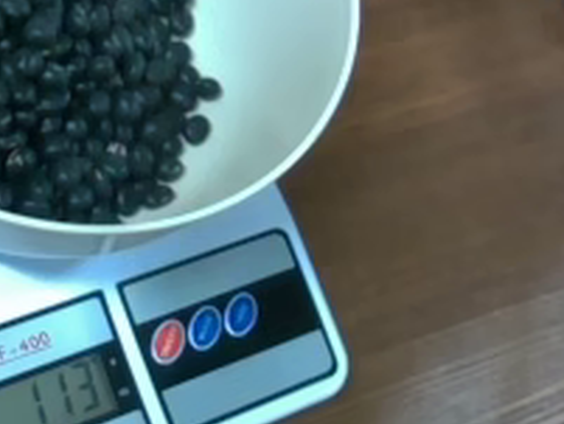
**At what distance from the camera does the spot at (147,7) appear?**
From the lens, the spot at (147,7) is about 315 millimetres away.

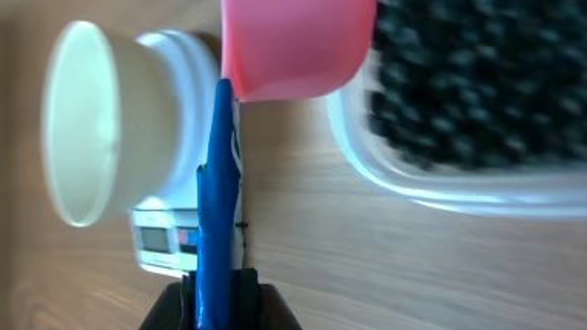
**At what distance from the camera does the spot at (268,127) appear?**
From the lens, the spot at (268,127) is about 371 millimetres away.

